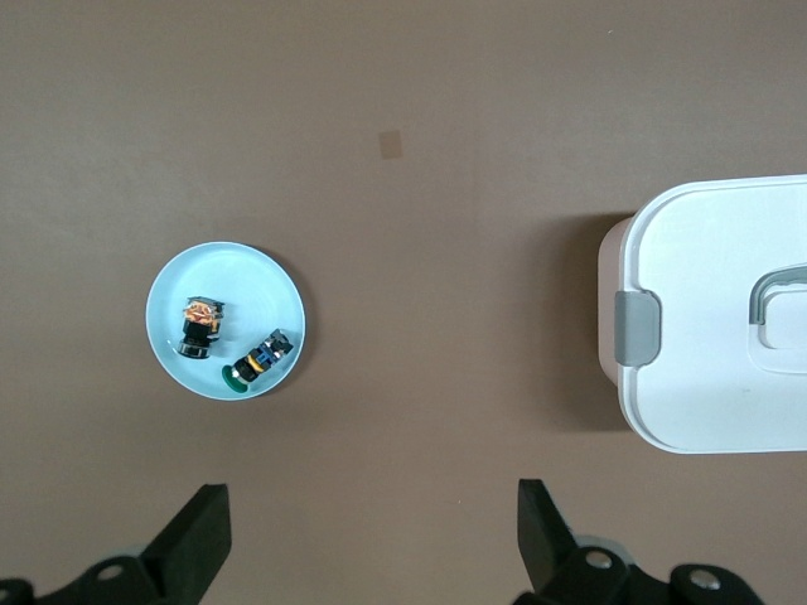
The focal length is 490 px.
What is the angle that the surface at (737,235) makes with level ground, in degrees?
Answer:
approx. 0°
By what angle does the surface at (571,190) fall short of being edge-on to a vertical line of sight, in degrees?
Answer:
approx. 90°
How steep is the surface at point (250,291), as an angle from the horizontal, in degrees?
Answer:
approx. 2°
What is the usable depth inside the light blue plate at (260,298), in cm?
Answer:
approx. 1.6 centimetres
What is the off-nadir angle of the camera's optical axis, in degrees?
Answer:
approx. 8°
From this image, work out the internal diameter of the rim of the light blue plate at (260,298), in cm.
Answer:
approx. 17.3 centimetres
